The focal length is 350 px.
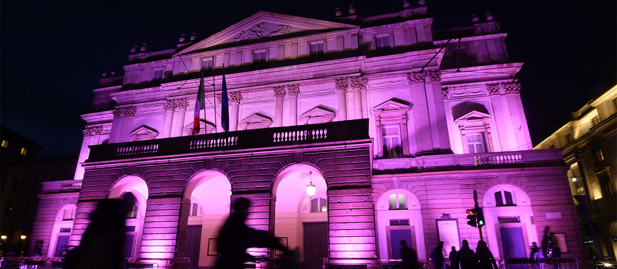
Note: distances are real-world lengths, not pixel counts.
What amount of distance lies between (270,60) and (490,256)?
1852 centimetres

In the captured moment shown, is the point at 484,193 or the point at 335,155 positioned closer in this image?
the point at 335,155

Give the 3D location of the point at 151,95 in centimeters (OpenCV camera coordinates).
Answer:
(-1209, -302, 2684)

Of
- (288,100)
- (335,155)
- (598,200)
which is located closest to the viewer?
(335,155)

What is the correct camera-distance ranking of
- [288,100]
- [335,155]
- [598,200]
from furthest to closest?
[598,200] → [288,100] → [335,155]

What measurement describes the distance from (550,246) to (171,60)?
90.6ft

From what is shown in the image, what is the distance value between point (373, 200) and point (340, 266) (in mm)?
7626

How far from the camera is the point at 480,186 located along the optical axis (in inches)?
736

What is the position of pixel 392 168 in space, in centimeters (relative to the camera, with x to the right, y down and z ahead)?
(480, 192, 2005)

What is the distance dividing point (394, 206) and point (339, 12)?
14865mm

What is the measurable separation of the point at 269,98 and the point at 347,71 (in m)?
5.66

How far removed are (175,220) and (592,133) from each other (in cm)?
3176

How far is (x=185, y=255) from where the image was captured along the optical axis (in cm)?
2047

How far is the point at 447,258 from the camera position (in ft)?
56.3

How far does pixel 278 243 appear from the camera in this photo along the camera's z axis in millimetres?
4695

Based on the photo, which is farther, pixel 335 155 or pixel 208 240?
pixel 208 240

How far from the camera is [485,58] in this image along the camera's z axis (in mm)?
24188

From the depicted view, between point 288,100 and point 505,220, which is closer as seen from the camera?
point 505,220

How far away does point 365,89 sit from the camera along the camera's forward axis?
2311 centimetres

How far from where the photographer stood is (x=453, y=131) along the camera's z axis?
22.0 metres

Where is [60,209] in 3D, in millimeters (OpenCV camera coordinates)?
(-18652, 5648, 26328)

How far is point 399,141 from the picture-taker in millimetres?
21547

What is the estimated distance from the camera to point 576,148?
30984 mm
